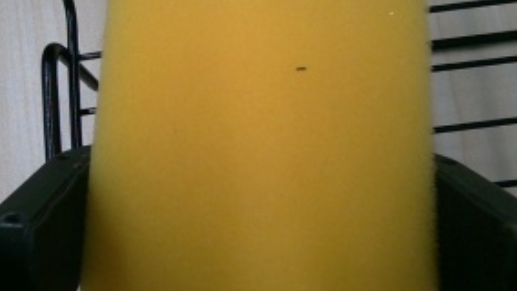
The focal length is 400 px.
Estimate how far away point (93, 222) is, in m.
0.076
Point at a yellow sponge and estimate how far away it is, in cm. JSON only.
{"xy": [259, 253], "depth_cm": 7.6}
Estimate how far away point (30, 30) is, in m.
0.160
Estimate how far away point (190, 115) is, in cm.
7.7
